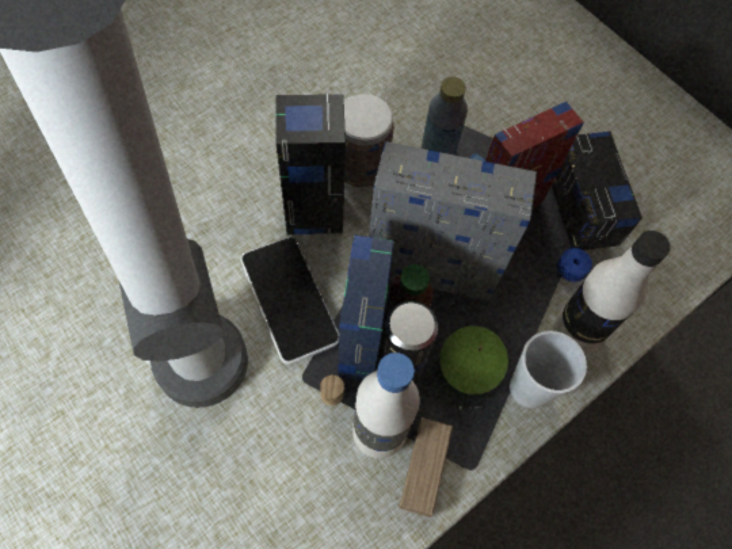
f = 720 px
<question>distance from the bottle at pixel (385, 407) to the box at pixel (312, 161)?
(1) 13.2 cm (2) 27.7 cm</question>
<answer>2</answer>
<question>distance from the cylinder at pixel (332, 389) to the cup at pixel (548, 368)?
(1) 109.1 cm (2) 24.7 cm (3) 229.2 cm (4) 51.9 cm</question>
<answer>2</answer>
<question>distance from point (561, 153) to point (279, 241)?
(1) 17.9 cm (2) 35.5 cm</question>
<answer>2</answer>
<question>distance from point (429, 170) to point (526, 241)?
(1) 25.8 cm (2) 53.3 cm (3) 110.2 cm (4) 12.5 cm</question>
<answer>1</answer>
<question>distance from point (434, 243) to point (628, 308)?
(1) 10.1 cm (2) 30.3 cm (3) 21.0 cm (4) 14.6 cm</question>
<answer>3</answer>
